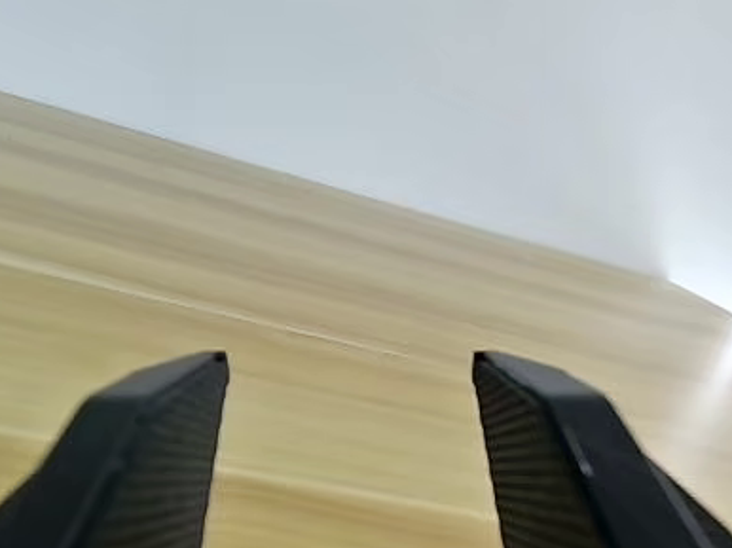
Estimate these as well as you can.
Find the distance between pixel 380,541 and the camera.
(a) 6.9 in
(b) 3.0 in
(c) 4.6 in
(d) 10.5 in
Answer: (a) 6.9 in
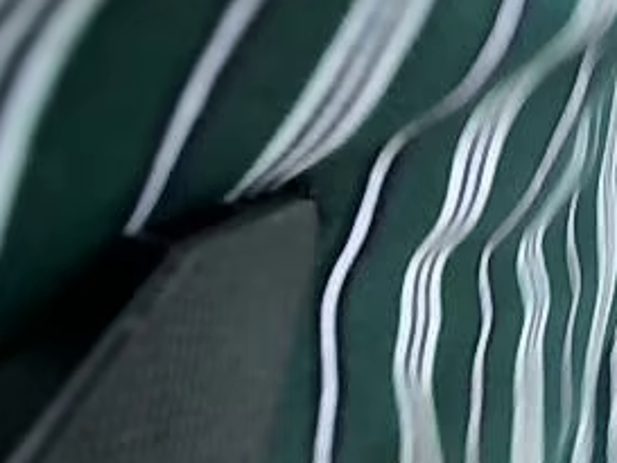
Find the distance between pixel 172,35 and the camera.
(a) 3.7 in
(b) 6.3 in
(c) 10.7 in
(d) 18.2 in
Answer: (a) 3.7 in
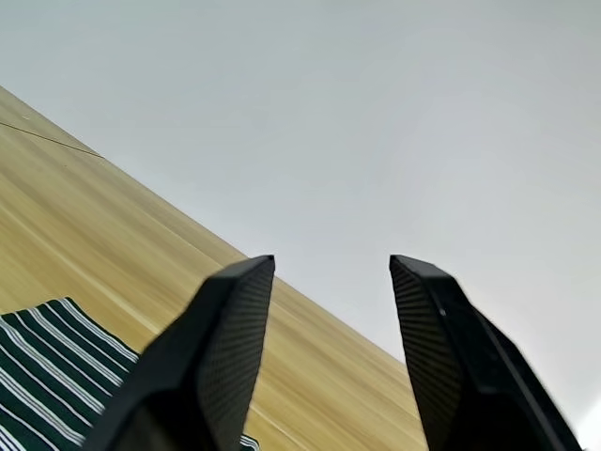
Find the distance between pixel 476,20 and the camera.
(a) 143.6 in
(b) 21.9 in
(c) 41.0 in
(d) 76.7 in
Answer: (b) 21.9 in
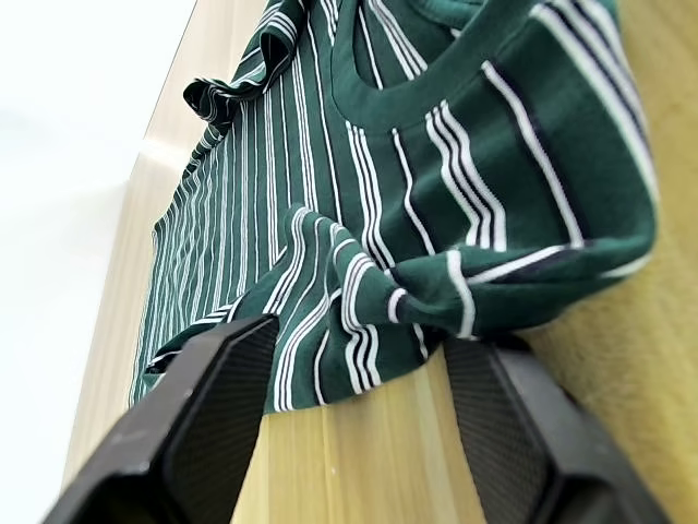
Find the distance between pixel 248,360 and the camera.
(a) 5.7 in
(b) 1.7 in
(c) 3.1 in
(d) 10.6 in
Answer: (c) 3.1 in
